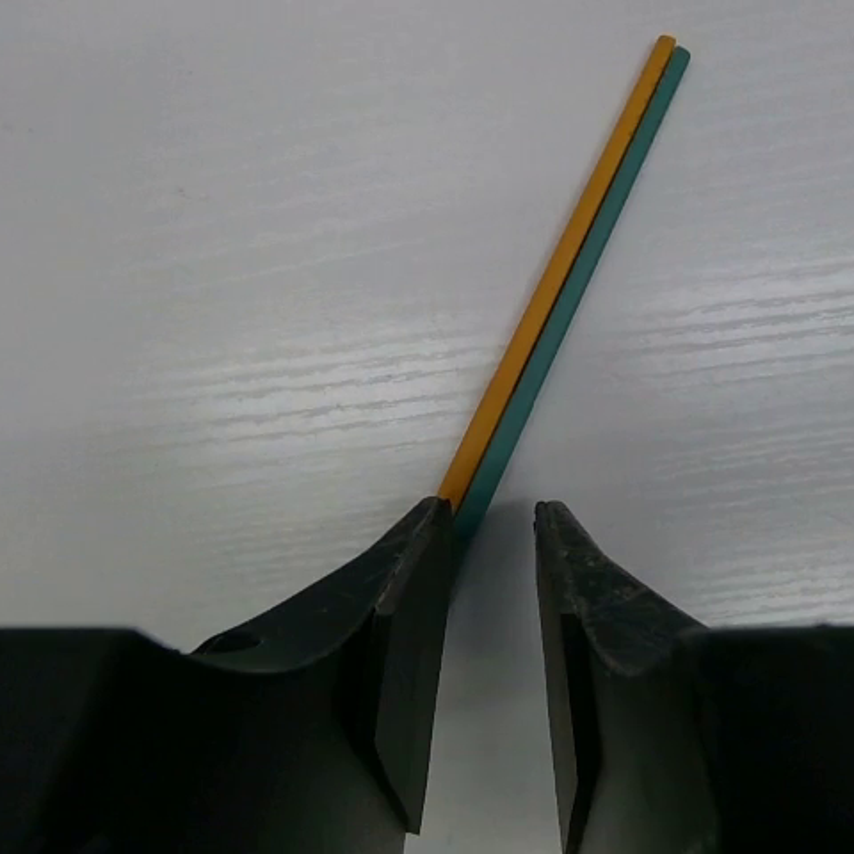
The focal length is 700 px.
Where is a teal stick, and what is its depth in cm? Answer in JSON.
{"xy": [490, 470], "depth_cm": 15.6}
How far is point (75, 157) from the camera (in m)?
0.155
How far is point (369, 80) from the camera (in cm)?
15.4
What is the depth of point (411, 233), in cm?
15.5
